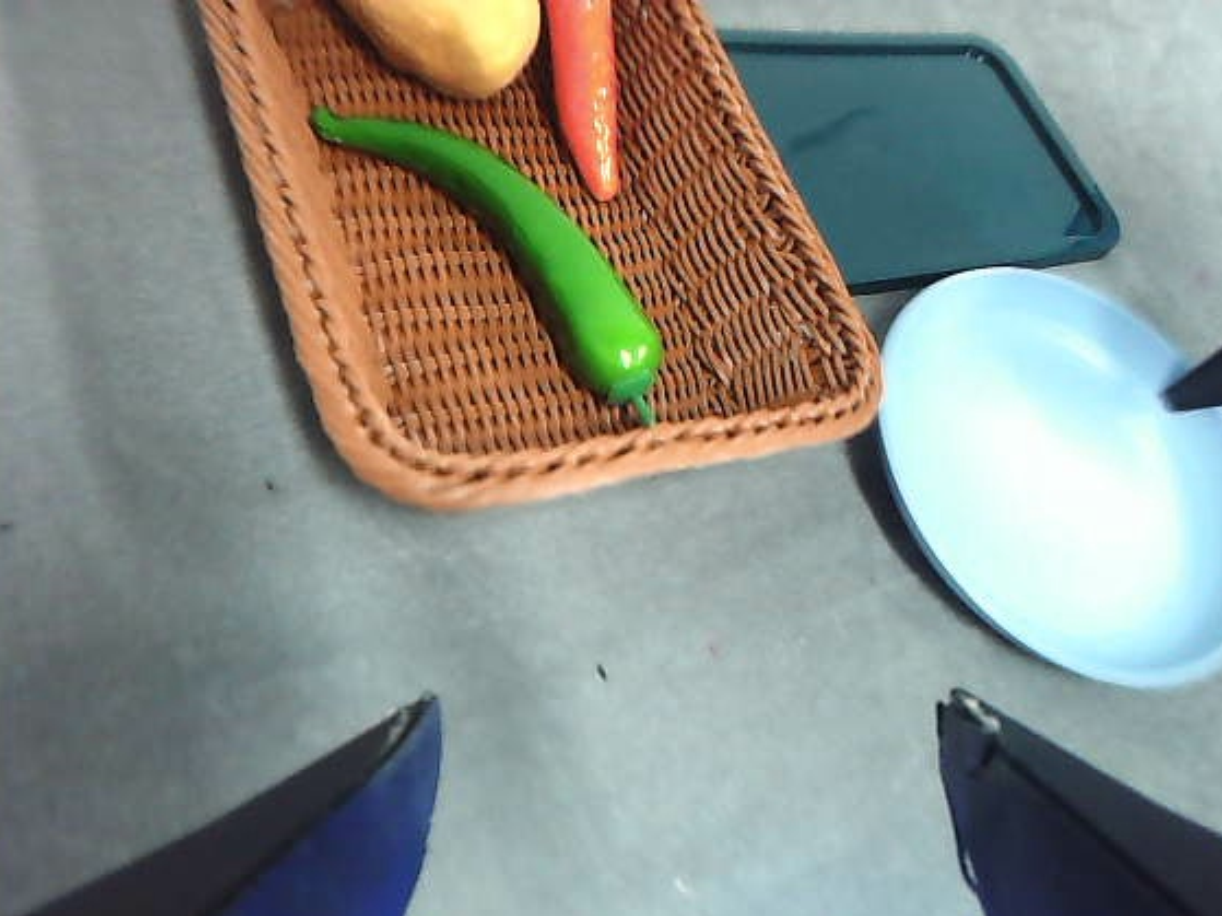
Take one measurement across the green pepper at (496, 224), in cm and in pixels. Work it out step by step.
True span: about 14.3 cm
Edges: (383, 118), (657, 376)
Apparent span = sqrt((657 - 383)^2 + (376 - 118)^2) = 376 px
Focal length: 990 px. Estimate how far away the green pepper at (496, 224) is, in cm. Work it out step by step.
Distance from the camera = focal length * true span / apparent span = 990 * 14.3 / 376 = 37.7 cm
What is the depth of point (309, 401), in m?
0.34
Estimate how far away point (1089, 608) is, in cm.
42.4
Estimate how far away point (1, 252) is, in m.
0.32
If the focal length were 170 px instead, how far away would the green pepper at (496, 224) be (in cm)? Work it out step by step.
Distance from the camera = focal length * true span / apparent span = 170 * 14.3 / 376 = 6.5 cm
